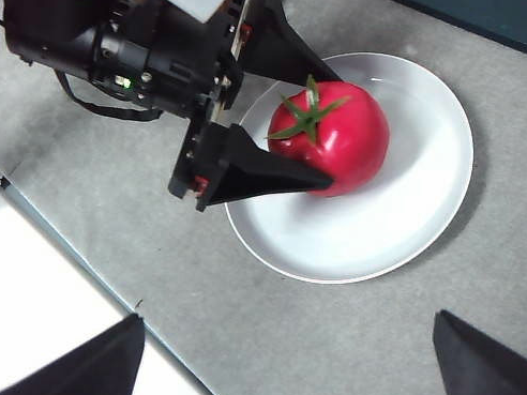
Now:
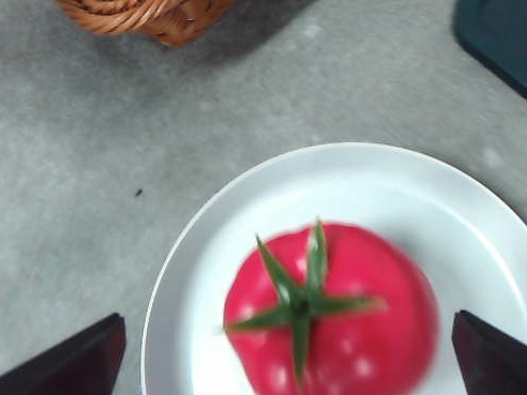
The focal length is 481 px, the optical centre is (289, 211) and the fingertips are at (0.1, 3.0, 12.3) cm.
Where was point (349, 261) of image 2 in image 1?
[330, 93]
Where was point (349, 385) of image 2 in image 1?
[339, 151]
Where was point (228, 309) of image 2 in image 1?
[270, 132]
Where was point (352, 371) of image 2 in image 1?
[339, 144]
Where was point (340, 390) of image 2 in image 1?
[335, 154]
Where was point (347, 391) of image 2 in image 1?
[338, 154]
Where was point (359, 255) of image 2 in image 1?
[335, 90]
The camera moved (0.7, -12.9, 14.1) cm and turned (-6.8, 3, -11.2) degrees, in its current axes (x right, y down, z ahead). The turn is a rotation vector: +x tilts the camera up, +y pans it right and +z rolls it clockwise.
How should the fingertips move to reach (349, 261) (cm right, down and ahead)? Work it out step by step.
Match in image 1: (330, 93)
Lens distortion: small
Without the rotation = (330, 93) rotated by (6.8, -3, 11.2) degrees = (334, 40)
Disparity in y = 40 - 261 = -221 px
Pixels from centre = 40 - 211 = -171 px
Depth = (focal length * move down - pixels from centre * move ahead) / disparity = (481 * (-12.9) - (-171) * 14.1) / (-221) = (-6204.9 - (-2411.1)) / (-221) = -3793.8 / (-221) = 17.2 cm
Right of the camera = (x - centre x) * depth / focal length = (349 - 289) * 17.2 / 481 = 2.1 cm
Down from the camera = (y - centre y) * depth / focal length = (261 - 211) * 17.2 / 481 = 1.8 cm
From the fingertips = (right, down, depth) - fingertips = (2.1, 1.8, 17.2) - (0.1, 3.0, 12.3) = (2.0, -1.2, 4.9) cm
Between the fingers? no
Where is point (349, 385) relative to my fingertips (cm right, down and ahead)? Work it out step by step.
Match in image 1: (339, 151)
Lens distortion: small
Without the rotation = (339, 151) rotated by (6.8, -3, 11.2) degrees = (331, 101)
Disparity in y = 101 - 385 = -284 px
Pixels from centre = 101 - 211 = -110 px
Depth = (focal length * move down - pixels from centre * move ahead) / disparity = (481 * (-12.9) - (-110) * 14.1) / (-284) = (-6204.9 - (-1551)) / (-284) = -4653.9 / (-284) = 16.4 cm
Right of the camera = (x - centre x) * depth / focal length = (349 - 289) * 16.4 / 481 = 2.0 cm
Down from the camera = (y - centre y) * depth / focal length = (385 - 211) * 16.4 / 481 = 5.9 cm
From the fingertips = (right, down, depth) - fingertips = (2.0, 5.9, 16.4) - (0.1, 3.0, 12.3) = (1.9, 2.9, 4.1) cm
Between the fingers? no
